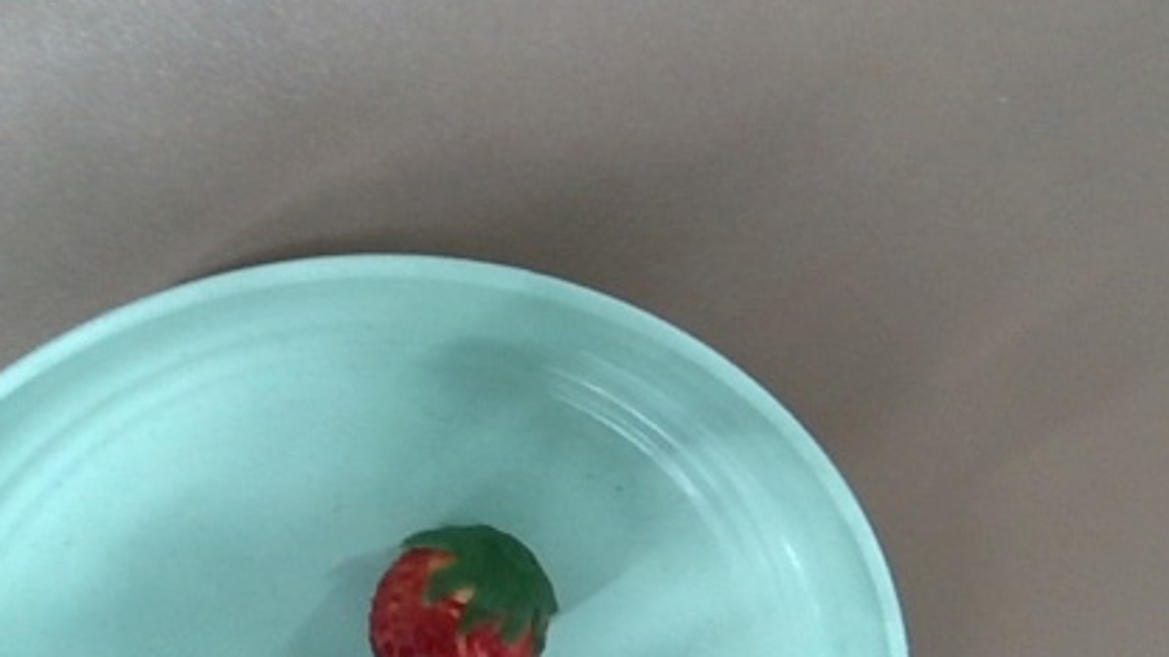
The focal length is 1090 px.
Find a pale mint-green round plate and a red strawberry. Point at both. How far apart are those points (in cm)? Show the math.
Pale mint-green round plate: at (102, 585), depth ~ 19.5 cm
Red strawberry: at (462, 605), depth ~ 18.1 cm
Difference in the image plane ~ 6.5 cm
Depth difference = 19.5 - 18.1 = 1.4 cm
Total distance = sqrt(difference in the image plane**2 + depth difference**2) = sqrt(6.5**2 + 1.4**2) = 6.6 cm
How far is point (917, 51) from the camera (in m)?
0.195
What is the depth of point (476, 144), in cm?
18.8
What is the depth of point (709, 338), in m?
0.204
